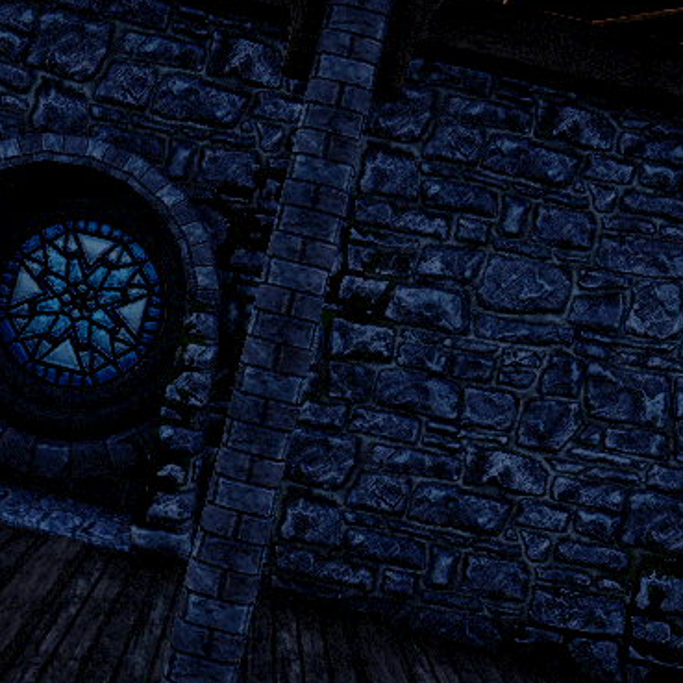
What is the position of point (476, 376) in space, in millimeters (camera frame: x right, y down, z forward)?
(1317, 294, 6359)

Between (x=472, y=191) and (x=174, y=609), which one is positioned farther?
(x=472, y=191)

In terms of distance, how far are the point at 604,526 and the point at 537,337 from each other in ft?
6.31

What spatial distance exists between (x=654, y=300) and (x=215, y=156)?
4743mm

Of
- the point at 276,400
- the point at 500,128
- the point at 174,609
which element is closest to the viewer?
the point at 276,400

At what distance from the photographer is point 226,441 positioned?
3330 millimetres

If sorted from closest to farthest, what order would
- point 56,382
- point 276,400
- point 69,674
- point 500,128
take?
point 276,400
point 69,674
point 500,128
point 56,382

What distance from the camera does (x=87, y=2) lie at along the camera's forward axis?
18.2 ft

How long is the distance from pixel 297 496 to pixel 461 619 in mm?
1958

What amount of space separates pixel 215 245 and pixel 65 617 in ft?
11.2

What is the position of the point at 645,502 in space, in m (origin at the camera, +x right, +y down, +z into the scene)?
(2.93, 1.49, 6.66)

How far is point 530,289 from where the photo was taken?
638 centimetres

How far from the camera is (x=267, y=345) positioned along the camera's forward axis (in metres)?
3.29

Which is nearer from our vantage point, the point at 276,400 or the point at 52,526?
the point at 276,400

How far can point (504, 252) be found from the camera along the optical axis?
6.32m

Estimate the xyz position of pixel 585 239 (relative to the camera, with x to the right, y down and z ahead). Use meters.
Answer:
(2.48, -1.11, 6.42)

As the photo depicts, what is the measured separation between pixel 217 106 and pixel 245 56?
62cm

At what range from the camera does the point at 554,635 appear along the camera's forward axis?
261 inches

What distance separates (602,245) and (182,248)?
4325 millimetres

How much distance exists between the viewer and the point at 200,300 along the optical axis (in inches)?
230

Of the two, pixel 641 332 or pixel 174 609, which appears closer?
pixel 174 609

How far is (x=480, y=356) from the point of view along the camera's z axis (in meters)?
6.35

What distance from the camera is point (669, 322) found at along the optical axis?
6.58m
